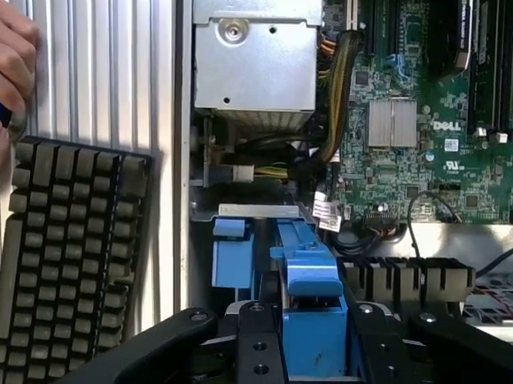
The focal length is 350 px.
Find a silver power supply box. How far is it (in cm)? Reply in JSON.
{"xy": [258, 7], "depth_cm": 17.8}
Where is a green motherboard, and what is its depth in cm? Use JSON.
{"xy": [483, 175], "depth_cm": 33.3}
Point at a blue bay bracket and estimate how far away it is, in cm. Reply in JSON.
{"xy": [309, 264], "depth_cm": 13.0}
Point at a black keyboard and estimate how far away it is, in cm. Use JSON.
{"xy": [75, 228], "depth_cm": 31.9}
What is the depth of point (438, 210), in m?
0.334
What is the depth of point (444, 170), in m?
0.332
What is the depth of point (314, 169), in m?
0.265
